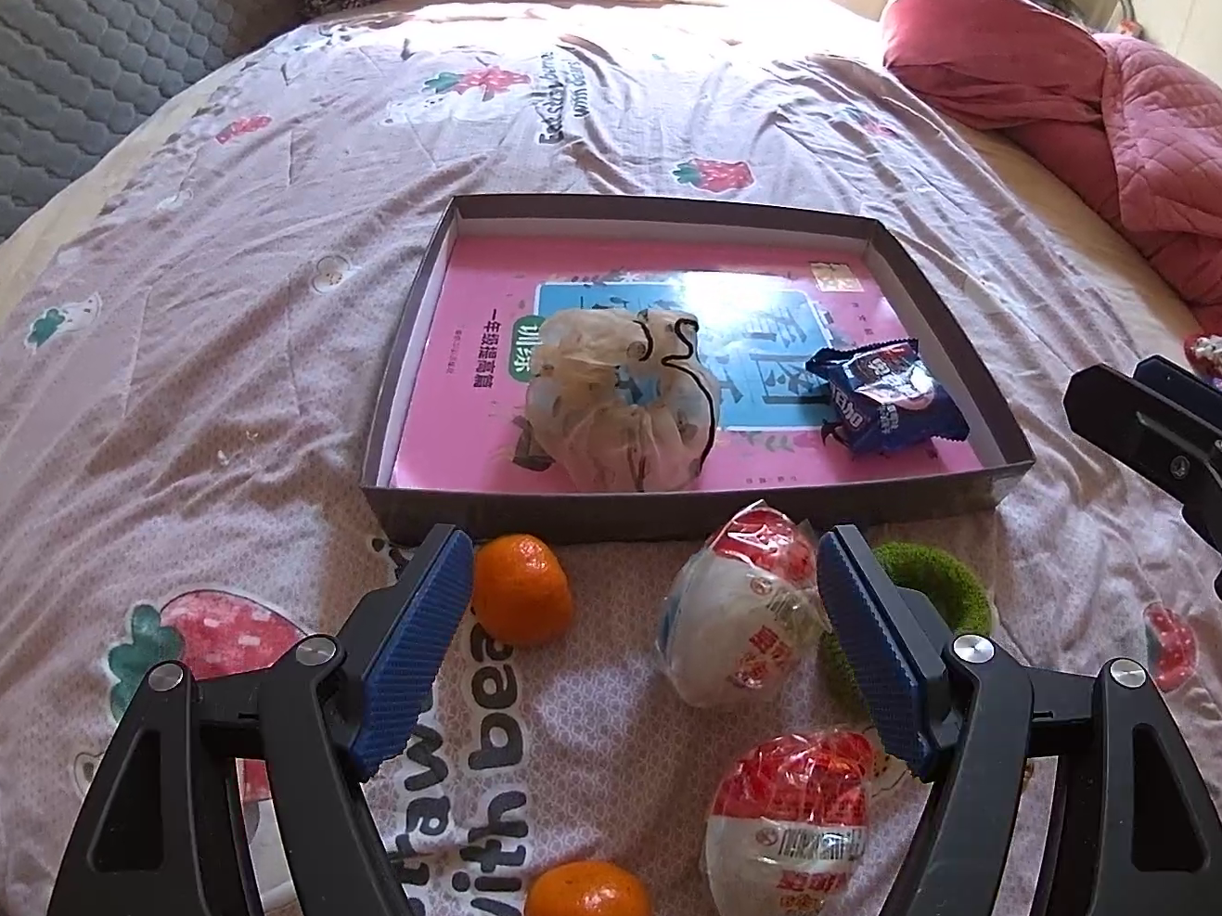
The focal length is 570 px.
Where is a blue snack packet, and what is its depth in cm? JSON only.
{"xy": [889, 401], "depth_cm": 25.5}
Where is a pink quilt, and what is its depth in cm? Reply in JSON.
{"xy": [1074, 91], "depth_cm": 61.3}
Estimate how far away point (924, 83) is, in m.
0.743
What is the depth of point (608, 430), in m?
0.229
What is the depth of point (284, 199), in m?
0.368
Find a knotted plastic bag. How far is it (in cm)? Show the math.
Location: (621, 396)
Edge pixels: (526, 400), (718, 400)
Apparent span = 718 - 526 = 192 px
Actual span ≈ 8.1 cm
Depth = focal length · actual span / apparent span = 570 · 8.1 / 192 = 24.0 cm
